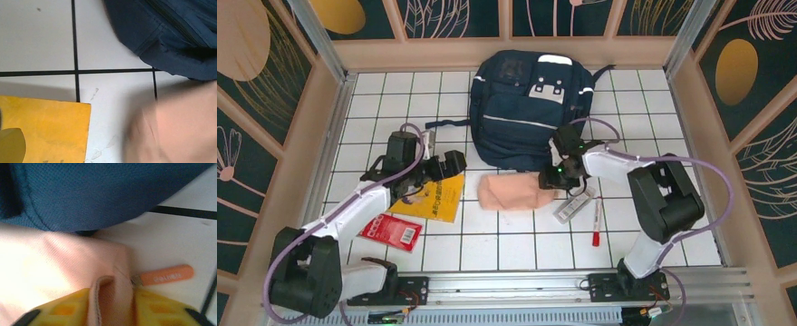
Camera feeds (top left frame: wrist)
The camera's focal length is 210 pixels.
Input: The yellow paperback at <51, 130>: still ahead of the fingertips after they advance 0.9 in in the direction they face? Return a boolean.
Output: True
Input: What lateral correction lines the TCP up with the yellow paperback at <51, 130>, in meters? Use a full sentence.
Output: Seen from the wrist camera, the yellow paperback at <51, 130> is offset from the fingertips by 0.056 m to the left.
